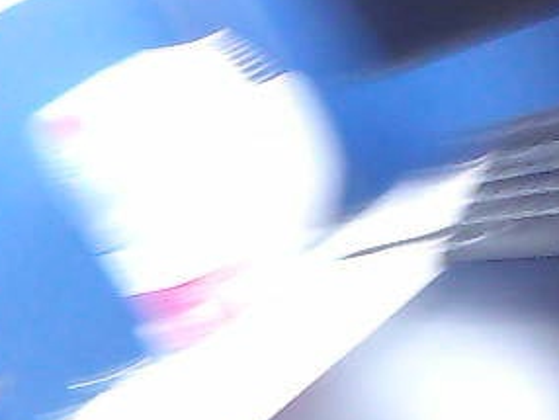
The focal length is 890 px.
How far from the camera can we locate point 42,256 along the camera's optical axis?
86.8cm

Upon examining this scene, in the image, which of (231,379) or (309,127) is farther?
(309,127)

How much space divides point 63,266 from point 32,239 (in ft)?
0.135

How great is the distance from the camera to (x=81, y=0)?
92.8 centimetres

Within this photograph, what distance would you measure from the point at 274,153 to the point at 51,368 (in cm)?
30.3

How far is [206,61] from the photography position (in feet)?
2.843

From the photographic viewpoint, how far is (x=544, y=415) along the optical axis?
38.7cm

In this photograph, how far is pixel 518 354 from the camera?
17.41 inches

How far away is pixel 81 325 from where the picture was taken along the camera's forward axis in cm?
87.8

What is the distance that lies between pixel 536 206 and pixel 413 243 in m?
0.154

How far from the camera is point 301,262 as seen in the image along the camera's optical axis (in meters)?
0.843

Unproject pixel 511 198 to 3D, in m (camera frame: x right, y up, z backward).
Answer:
(0.155, 0.008, -0.605)

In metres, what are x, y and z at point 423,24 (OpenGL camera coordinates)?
(0.109, 0.141, -0.680)

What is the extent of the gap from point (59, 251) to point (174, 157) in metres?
0.160

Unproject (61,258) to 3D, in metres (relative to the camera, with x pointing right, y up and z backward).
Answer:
(-0.217, -0.049, -0.874)

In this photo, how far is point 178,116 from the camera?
2.719 ft

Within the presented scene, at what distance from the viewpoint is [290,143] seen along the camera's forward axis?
2.867 feet

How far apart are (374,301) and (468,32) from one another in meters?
0.207

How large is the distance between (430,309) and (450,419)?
0.430 ft

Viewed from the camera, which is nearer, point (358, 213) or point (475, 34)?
point (475, 34)
